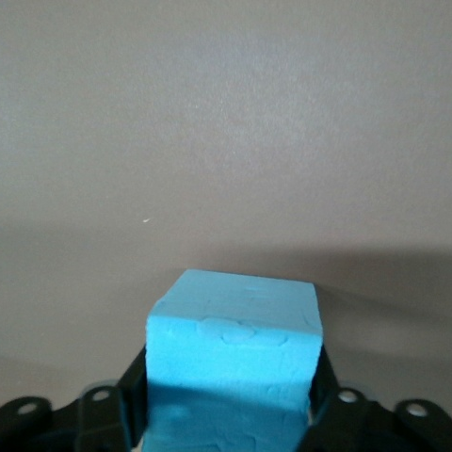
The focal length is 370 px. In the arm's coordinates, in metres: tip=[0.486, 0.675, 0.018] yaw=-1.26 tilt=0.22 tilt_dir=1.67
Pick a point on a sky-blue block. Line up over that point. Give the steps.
Sky-blue block: pixel (234, 339)
Spot straight below the gripper: (237, 360)
Gap right in the picture ≈ 0.010 m
Gap up in the picture ≈ 0.024 m
Picture right, in the arm's axes = (cos(yaw), sin(yaw)) = (cos(-1.26), sin(-1.26)) = (0.306, -0.952)
Picture up, in the arm's axes = (-sin(yaw), cos(yaw)) = (0.952, 0.306)
Move = gap right · picture right + gap up · picture up = 0.010 · (0.306, -0.952) + 0.024 · (0.952, 0.306) = (0.026, -0.002) m
Target = tip + move = (0.486, 0.675) + (0.026, -0.002) = (0.512, 0.673) m
Length of the move = √(0.026² + (-0.002)²) = 0.026 m
Lined up before moving (within 0.02 m)? 0.026 ≥ 0.02, so no
